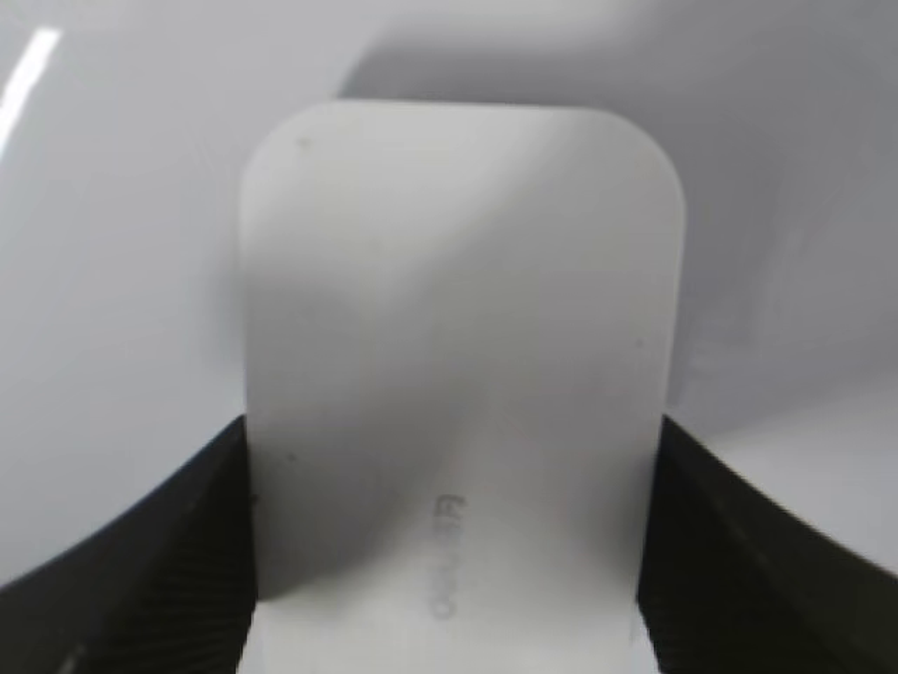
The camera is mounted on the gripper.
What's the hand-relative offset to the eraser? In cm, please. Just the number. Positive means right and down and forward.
[0.2, -2.8, -1.3]
